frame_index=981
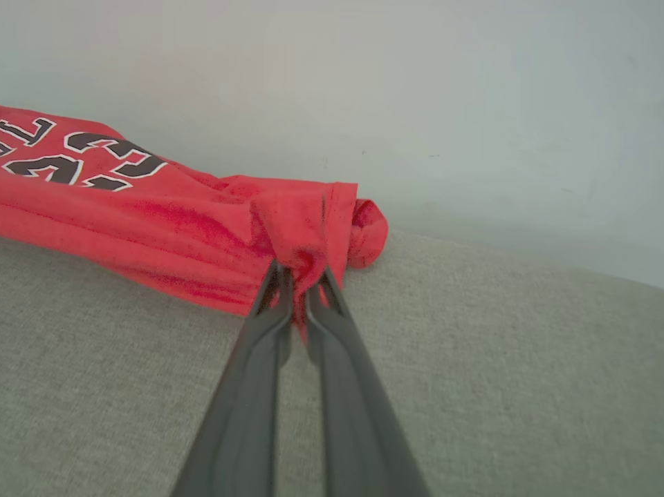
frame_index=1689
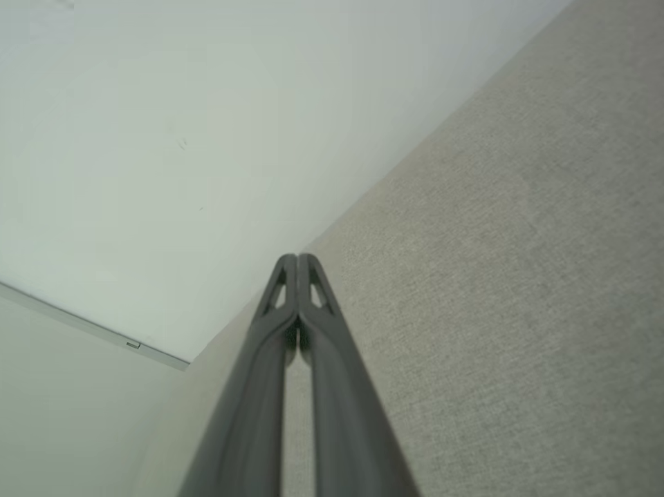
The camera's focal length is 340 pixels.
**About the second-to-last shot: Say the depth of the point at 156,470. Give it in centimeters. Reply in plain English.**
Measured from the camera, the point at 156,470 is 13.9 cm away.

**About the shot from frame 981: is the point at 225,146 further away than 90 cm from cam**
No.

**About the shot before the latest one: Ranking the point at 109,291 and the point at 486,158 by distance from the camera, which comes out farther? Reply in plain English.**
Between the point at 109,291 and the point at 486,158, the object deeper in the scene is the point at 486,158.

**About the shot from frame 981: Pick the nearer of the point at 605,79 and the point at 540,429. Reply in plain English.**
Out of the point at 605,79 and the point at 540,429, closest to the camera is the point at 540,429.

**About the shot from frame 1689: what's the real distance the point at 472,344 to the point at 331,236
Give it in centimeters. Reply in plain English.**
The estimated distance from the point at 331,236 to the point at 472,344 is 27.7 cm.

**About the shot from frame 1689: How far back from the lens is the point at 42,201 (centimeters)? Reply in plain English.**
The range from the camera to the point at 42,201 is 66.3 cm.

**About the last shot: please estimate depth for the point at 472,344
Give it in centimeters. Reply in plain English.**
From the lens, the point at 472,344 is about 21.6 cm away.

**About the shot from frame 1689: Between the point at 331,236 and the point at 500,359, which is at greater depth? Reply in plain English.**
Comparing the point at 331,236 with the point at 500,359, the object at greater depth is the point at 331,236.

